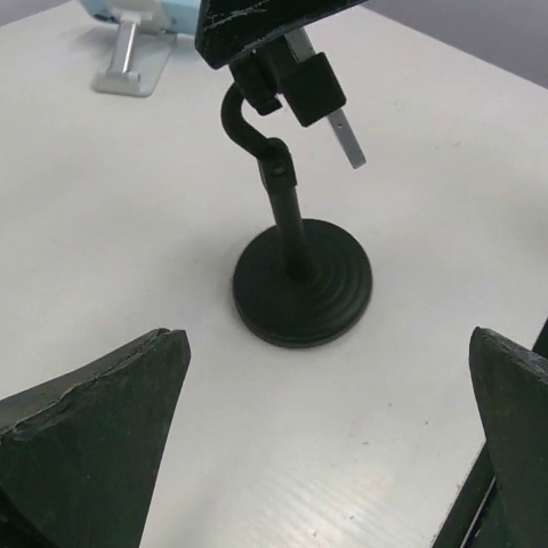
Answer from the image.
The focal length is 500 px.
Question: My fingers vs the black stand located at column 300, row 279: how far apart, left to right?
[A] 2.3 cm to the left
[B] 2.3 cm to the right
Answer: A

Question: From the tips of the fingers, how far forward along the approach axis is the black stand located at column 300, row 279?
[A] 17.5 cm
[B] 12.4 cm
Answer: A

